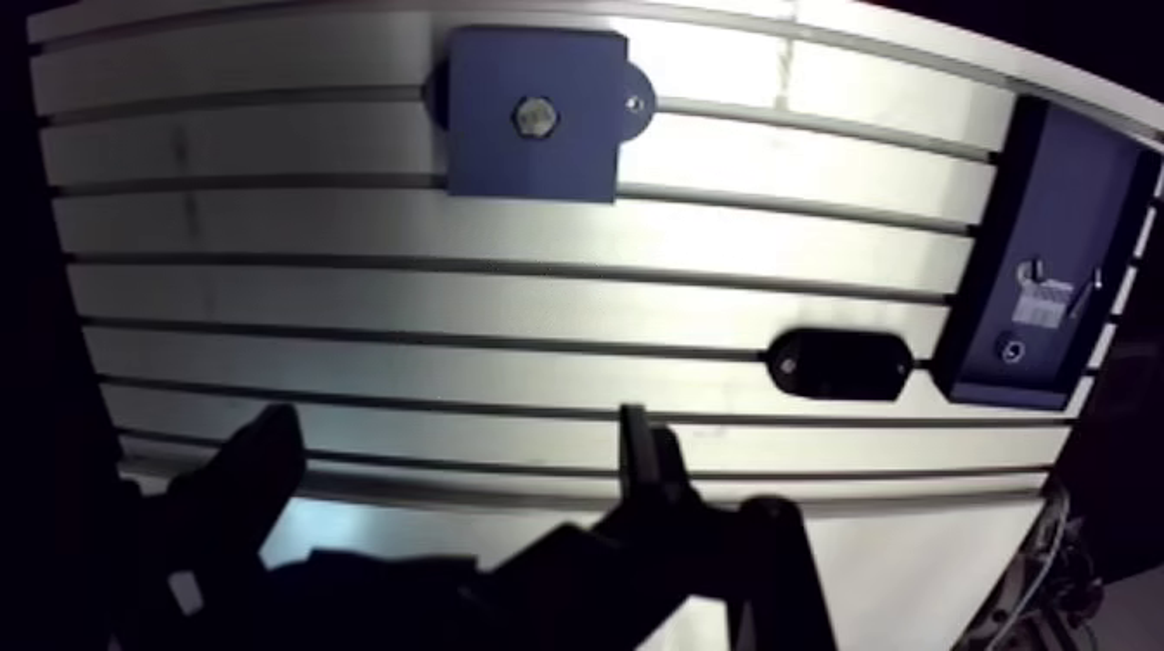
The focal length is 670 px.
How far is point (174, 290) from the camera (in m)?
0.38
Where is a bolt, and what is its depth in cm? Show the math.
Pixel: (536, 113)
Edges: (513, 117), (558, 117)
Size in the image = 558 - 513 = 45 px
Actual size ~ 1.9 cm
Depth = focal length * actual size / size in the image = 670 * 1.9 / 45 = 28.3 cm
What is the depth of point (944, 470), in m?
0.47
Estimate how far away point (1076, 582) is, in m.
1.65
